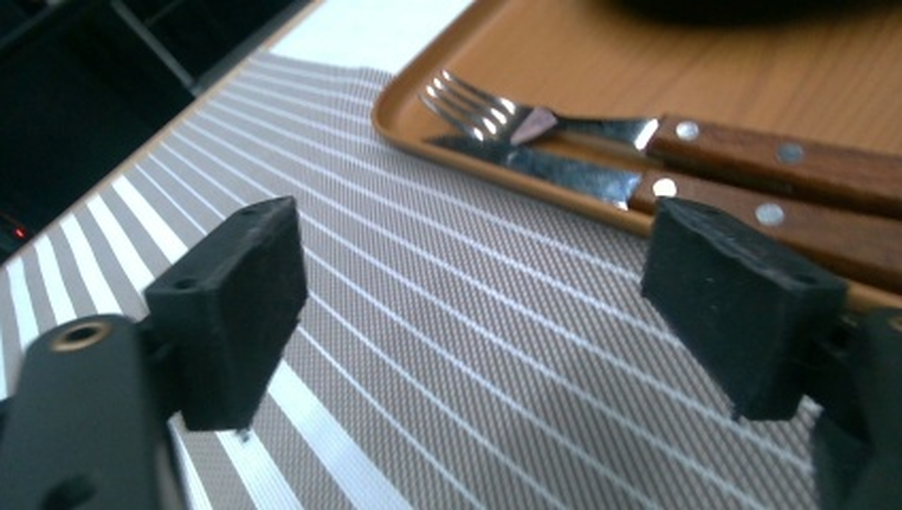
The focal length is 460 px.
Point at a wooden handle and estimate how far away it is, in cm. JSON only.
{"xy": [843, 177], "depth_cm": 11.2}
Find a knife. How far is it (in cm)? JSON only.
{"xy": [849, 241], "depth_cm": 10.6}
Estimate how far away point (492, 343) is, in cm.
14.2
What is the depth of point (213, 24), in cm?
153.4
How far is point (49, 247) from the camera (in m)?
0.33
